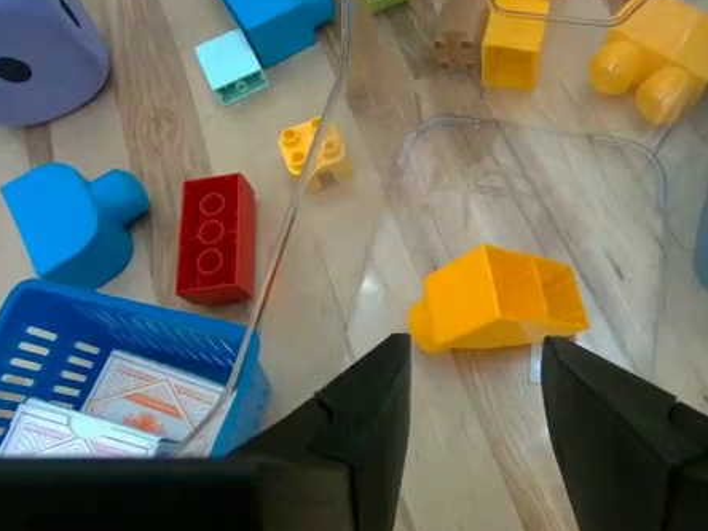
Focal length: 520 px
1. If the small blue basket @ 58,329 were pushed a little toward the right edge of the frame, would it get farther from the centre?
No.
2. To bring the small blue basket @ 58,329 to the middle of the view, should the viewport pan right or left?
Left.
